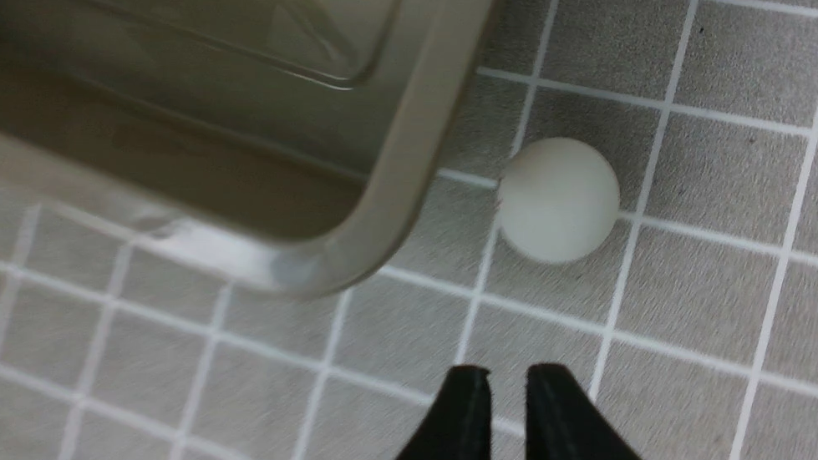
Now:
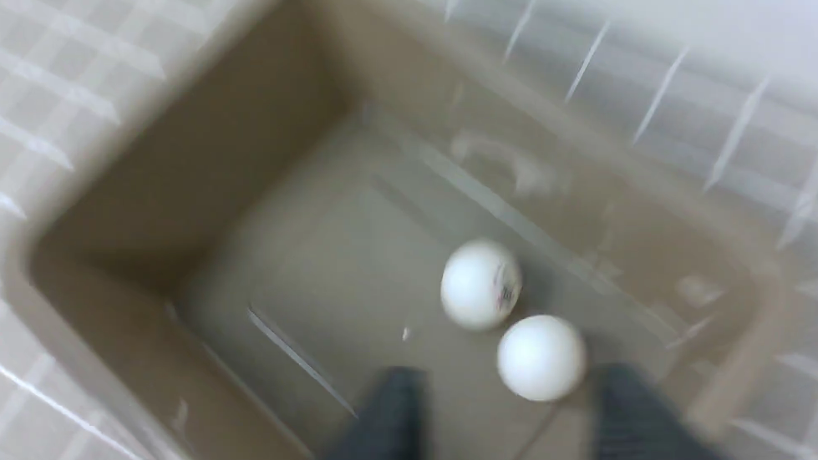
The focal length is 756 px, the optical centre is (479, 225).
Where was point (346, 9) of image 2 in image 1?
out of view
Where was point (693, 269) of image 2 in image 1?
out of view
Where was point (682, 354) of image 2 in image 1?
out of view
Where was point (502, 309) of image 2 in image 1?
out of view
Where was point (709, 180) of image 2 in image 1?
out of view
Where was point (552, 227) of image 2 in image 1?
out of view
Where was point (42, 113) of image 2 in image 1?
out of view
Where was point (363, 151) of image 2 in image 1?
out of view
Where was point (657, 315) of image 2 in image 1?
out of view
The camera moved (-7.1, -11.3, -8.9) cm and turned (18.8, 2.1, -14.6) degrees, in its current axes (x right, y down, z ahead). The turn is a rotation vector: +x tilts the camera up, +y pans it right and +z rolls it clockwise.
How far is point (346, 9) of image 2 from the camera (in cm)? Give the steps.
Match in image 1: out of view, so can't triangulate
Depth by eye ≈ 40.0 cm
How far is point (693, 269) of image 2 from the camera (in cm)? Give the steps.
Match in image 1: out of view, so can't triangulate
Depth by eye ≈ 36.3 cm
